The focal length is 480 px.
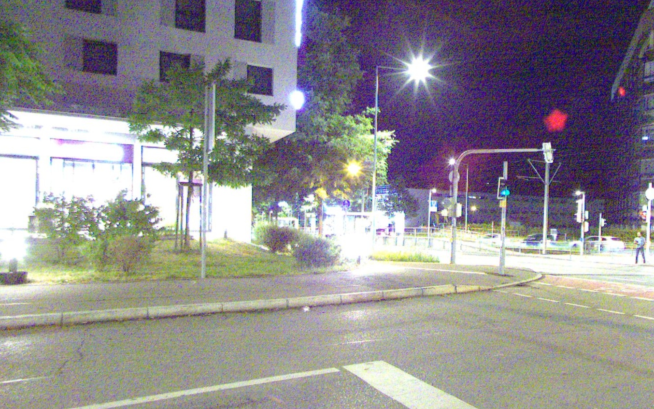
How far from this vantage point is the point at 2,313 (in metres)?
6.16

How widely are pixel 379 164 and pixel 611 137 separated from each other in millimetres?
63276

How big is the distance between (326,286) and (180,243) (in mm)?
7489

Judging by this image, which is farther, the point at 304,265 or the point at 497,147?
the point at 497,147

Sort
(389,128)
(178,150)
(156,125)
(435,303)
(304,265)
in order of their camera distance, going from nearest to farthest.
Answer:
(435,303), (304,265), (178,150), (156,125), (389,128)

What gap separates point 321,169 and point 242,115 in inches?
642

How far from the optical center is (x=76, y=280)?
841 cm

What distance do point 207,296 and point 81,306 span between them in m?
1.77

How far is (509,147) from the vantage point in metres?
23.5

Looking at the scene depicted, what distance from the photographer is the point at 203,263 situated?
11577mm

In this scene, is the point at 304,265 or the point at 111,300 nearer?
the point at 111,300

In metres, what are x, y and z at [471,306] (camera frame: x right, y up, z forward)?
(2.51, -1.71, 8.08)

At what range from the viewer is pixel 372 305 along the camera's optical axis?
26.4ft

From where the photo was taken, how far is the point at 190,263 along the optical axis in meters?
11.5

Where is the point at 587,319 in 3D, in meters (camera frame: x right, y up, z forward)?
(4.07, -1.72, 7.17)

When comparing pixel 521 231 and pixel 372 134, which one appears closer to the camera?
pixel 372 134

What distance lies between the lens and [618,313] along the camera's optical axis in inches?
308

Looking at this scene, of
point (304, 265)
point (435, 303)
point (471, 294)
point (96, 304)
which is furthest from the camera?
point (304, 265)

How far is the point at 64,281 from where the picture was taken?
836 centimetres

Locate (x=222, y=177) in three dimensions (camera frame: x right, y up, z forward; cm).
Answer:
(-308, 75, 1429)

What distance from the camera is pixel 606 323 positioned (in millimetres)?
6983

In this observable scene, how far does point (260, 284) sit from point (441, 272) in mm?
5680

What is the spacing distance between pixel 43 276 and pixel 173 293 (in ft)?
8.74
